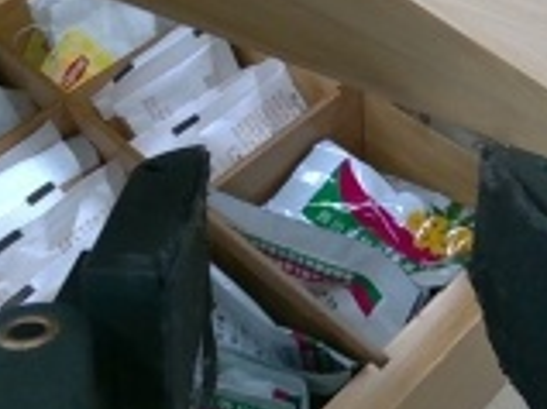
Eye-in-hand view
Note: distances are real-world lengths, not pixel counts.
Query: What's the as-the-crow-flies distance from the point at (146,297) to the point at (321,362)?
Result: 112 millimetres.
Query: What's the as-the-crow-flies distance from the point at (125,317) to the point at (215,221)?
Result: 134 millimetres.
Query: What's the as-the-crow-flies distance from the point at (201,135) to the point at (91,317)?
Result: 178 millimetres.
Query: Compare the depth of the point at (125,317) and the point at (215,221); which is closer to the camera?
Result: The point at (125,317).
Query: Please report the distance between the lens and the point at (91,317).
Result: 72 millimetres.
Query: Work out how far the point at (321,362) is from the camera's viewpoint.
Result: 177 millimetres.
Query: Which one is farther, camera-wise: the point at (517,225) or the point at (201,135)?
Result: The point at (201,135).
